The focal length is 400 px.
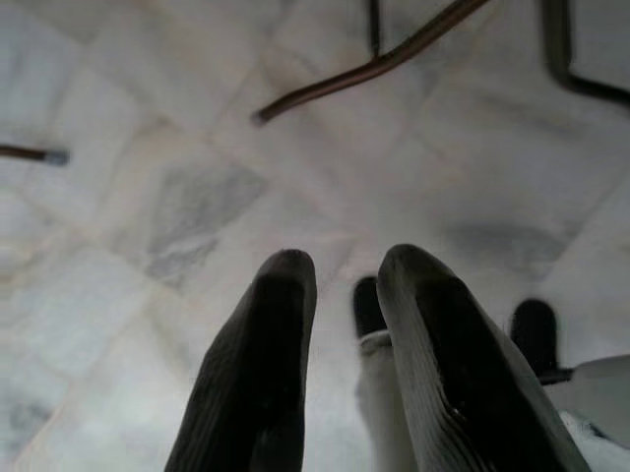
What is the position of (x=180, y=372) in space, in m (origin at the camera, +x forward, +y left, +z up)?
(0.677, 0.232, -0.234)

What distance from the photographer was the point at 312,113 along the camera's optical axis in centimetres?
67.8

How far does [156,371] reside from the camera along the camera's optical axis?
2.231 feet

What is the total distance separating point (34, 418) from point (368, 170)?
0.713 m

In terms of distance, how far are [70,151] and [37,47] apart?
0.296m

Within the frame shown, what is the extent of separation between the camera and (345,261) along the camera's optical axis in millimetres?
660

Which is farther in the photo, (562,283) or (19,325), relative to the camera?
(19,325)

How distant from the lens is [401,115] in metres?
0.664

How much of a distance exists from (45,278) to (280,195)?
440 millimetres

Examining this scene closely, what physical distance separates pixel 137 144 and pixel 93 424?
492mm

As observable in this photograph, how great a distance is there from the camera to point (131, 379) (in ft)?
2.240

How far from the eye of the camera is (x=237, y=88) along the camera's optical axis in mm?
710

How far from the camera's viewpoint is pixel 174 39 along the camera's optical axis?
79.0 cm

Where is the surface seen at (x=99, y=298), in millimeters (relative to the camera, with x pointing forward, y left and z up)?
(693, 378, -112)

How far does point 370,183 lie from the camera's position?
2.174 ft

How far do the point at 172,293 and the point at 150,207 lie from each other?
0.501ft

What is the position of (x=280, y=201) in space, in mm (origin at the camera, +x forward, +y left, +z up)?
(674, 64, 55)

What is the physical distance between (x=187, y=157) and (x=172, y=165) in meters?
0.029

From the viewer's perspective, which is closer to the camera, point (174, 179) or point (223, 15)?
point (174, 179)

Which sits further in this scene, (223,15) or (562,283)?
(223,15)

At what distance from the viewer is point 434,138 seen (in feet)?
2.172
